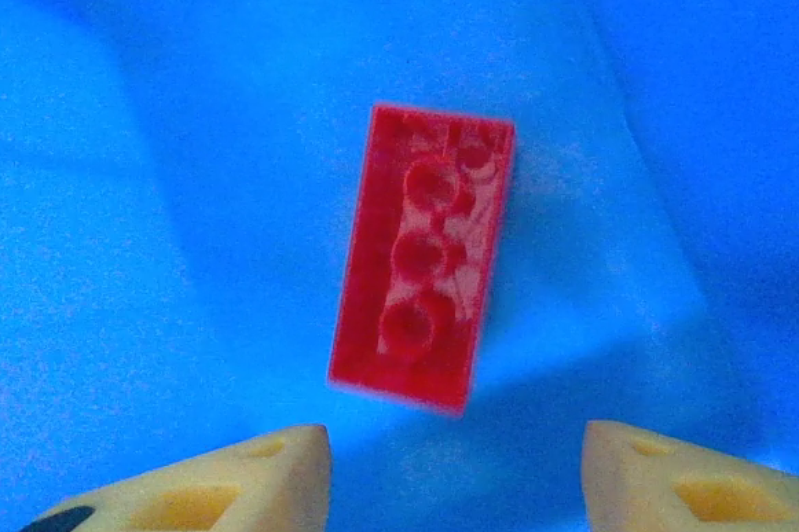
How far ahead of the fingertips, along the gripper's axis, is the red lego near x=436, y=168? Estimated 1.9 inches.
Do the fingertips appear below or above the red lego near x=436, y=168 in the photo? The fingertips appear below the red lego near x=436, y=168 in the photo.
